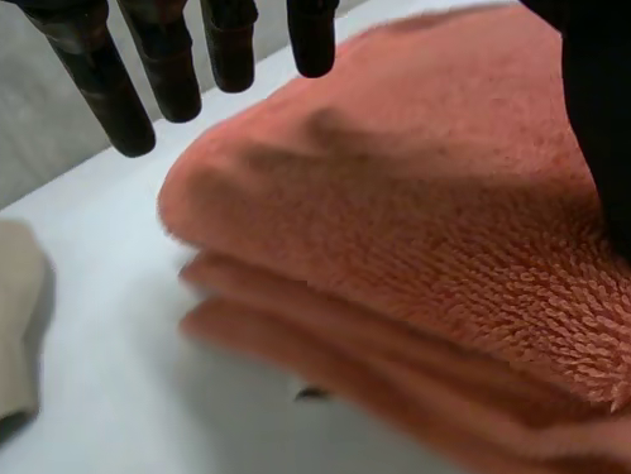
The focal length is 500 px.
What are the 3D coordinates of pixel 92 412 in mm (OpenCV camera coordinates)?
(-80, 64, 178)

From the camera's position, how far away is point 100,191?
0.409 m

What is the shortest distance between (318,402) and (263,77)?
484 millimetres

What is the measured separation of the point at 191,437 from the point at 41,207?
385mm

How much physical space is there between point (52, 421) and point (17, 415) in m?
0.021

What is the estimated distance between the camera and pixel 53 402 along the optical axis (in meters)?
0.190

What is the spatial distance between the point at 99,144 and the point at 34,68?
0.094 metres

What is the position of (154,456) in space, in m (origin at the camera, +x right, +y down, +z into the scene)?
(-0.050, 0.068, 0.151)

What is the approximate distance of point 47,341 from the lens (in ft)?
0.749

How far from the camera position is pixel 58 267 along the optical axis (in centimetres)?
29.7

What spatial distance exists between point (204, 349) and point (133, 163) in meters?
0.307

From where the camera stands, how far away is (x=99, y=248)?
0.303 metres

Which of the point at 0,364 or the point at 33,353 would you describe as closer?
the point at 0,364

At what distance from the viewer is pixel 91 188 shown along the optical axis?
1.420 feet

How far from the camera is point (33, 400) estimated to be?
0.187 meters

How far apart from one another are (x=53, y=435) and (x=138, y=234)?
0.145 m

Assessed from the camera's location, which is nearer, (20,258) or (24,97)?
(20,258)

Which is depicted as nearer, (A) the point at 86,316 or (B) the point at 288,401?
(B) the point at 288,401

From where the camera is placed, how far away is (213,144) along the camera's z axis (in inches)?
8.00

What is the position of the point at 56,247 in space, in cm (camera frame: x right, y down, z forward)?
(-16.9, 0.7, 32.6)

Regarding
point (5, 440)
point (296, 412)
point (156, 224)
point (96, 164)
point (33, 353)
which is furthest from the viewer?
point (96, 164)

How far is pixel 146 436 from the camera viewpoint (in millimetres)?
159

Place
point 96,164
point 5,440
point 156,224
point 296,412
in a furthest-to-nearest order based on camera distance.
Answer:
point 96,164, point 156,224, point 5,440, point 296,412
